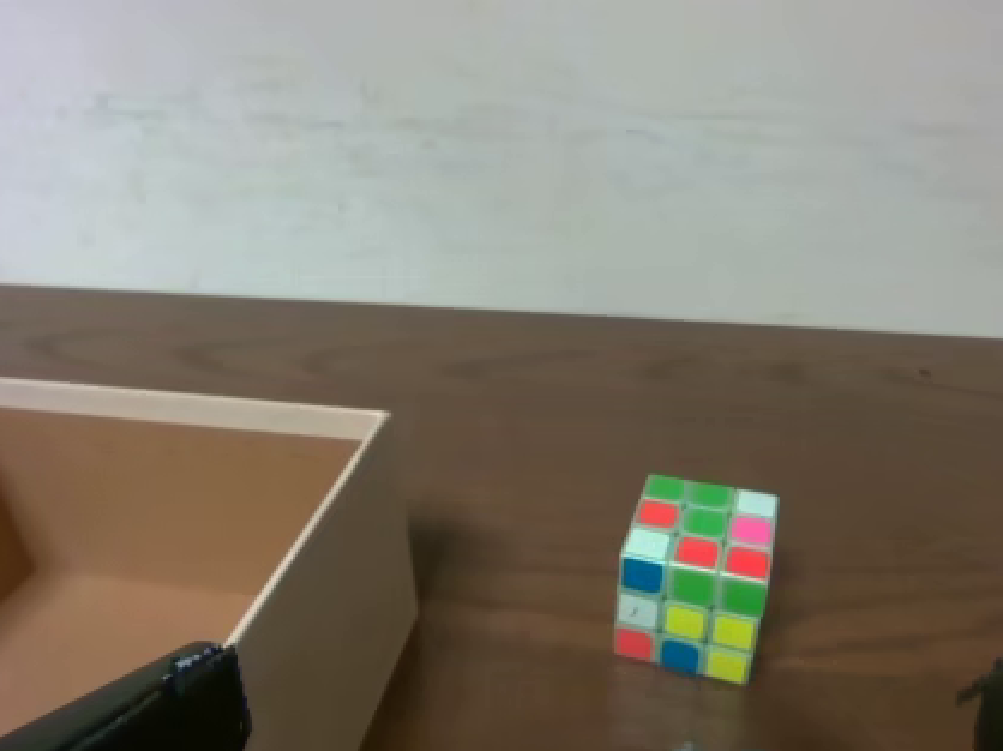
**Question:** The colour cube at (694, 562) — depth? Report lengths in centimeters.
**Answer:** The colour cube at (694, 562) sits 28.4 centimeters from the camera.

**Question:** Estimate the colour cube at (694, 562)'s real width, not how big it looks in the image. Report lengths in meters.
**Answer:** Edge to edge, the colour cube at (694, 562) spans 0.054 meters.

